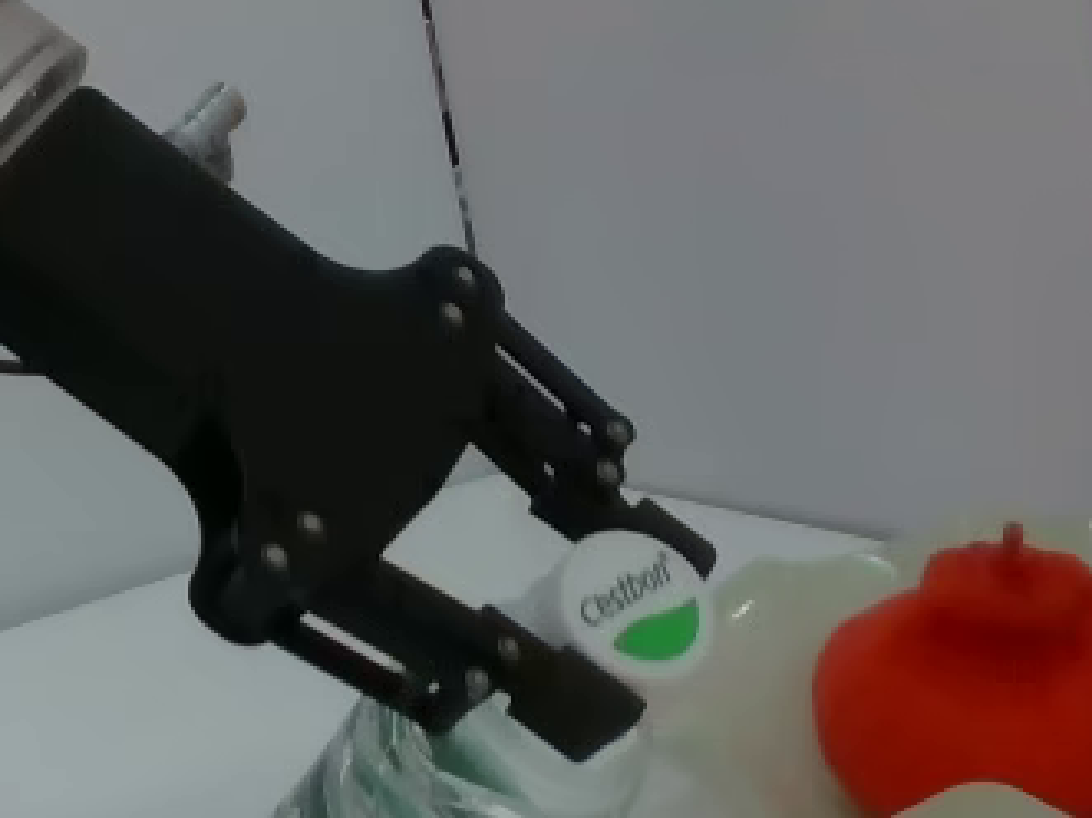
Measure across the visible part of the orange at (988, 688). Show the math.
Actual size ≈ 6.3 cm
Edge pixels: (987, 781), (990, 541)
Apparent size = √((990 − 987)² + (781 − 541)²) = 240 px
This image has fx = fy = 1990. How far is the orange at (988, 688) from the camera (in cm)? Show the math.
Depth = focal length × actual size / apparent size = 1990 × 6.3 / 240 = 52.2 cm
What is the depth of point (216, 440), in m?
0.354
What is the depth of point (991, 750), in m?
0.505
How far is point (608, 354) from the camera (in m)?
0.923
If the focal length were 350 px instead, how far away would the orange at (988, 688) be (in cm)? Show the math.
Depth = focal length × actual size / apparent size = 350 × 6.3 / 240 = 9.2 cm
